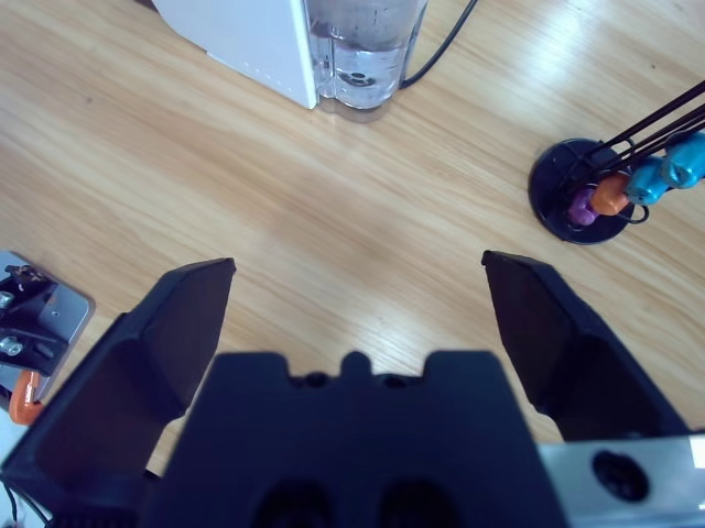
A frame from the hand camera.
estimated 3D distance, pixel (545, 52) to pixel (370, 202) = 26 cm.
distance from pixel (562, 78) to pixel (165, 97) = 42 cm.
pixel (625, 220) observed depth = 33 cm.
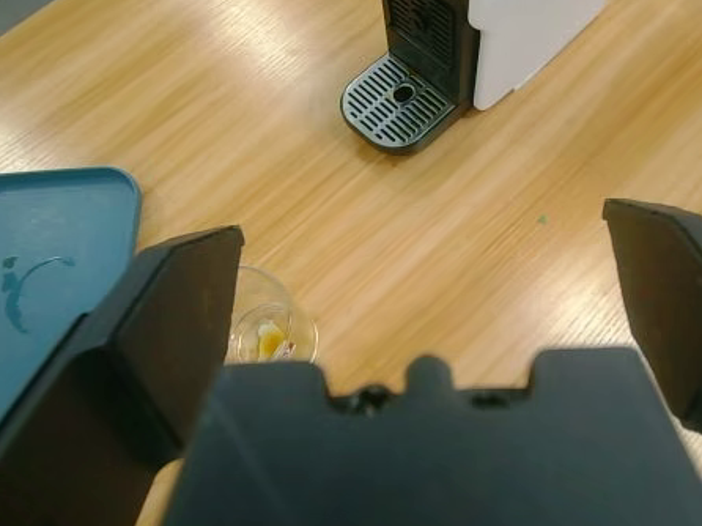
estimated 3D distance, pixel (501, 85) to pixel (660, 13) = 20 cm.
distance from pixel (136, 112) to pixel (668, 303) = 48 cm.
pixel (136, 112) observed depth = 46 cm.
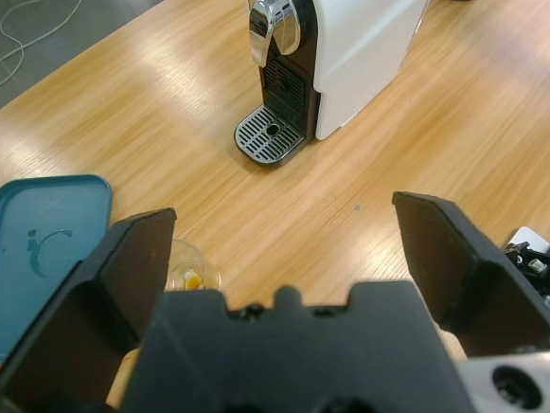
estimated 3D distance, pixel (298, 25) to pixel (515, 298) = 27 cm.
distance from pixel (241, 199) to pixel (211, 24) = 34 cm.
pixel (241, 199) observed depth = 39 cm.
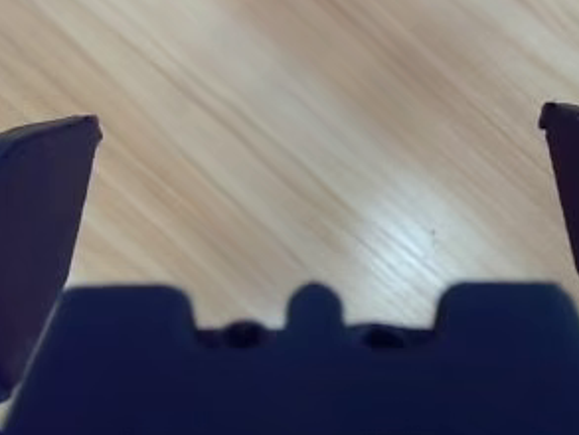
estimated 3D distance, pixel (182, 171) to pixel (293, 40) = 9 cm.
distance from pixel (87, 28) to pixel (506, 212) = 24 cm.
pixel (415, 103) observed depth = 29 cm.
